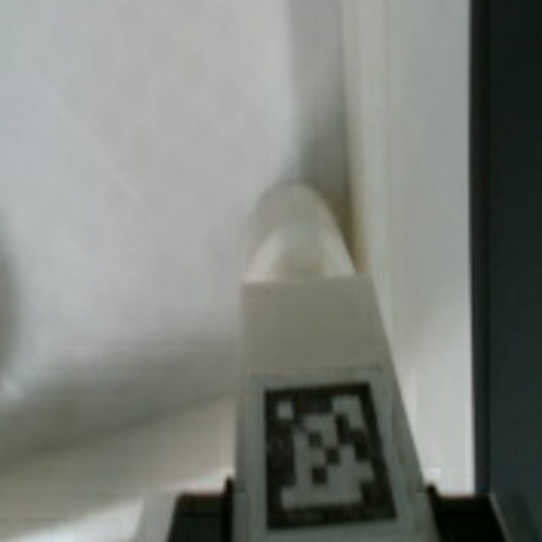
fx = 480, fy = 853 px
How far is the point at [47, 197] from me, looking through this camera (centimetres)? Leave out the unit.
14.2
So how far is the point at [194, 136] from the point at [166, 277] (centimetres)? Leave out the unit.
2.6
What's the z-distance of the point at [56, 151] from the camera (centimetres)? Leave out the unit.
14.0
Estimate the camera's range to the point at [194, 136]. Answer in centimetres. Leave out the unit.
14.1
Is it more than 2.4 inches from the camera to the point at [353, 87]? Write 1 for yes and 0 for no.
1
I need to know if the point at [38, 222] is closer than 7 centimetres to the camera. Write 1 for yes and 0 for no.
0
